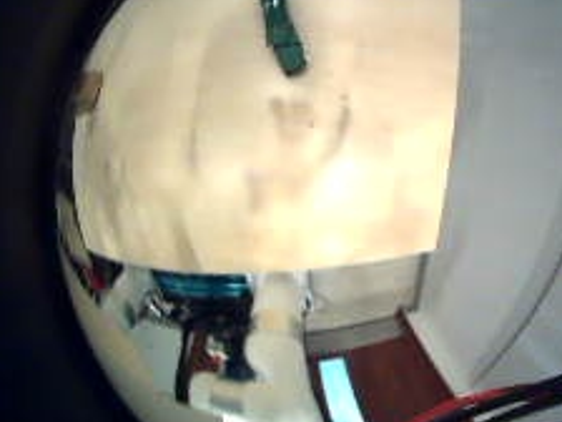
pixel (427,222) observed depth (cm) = 29.9
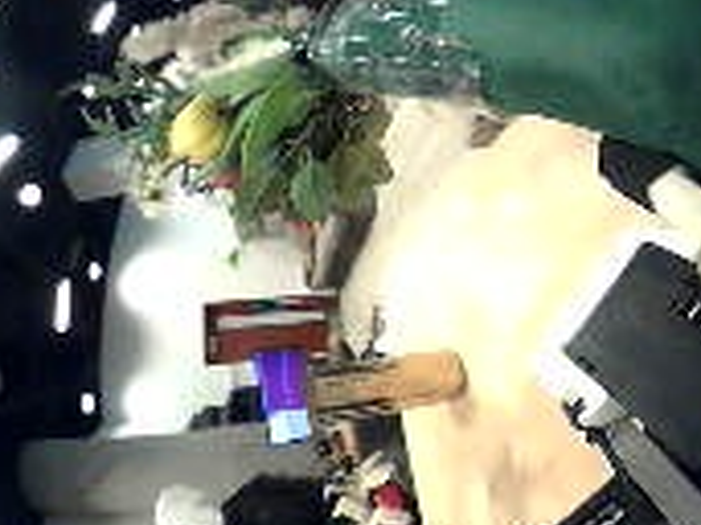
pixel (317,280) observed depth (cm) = 408.9
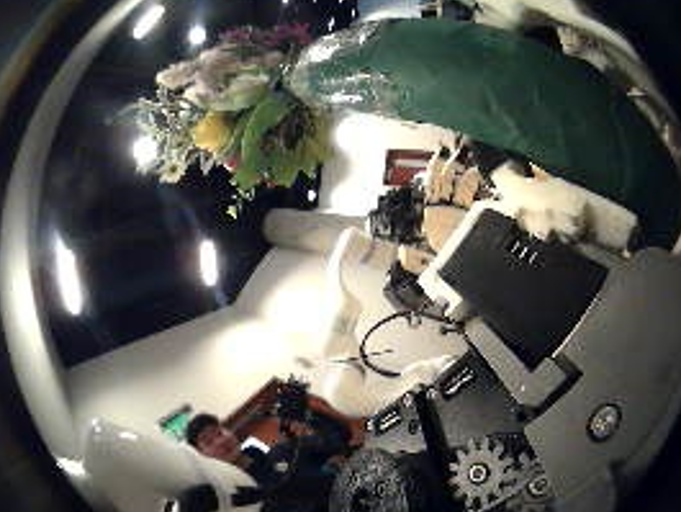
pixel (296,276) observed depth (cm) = 297.9
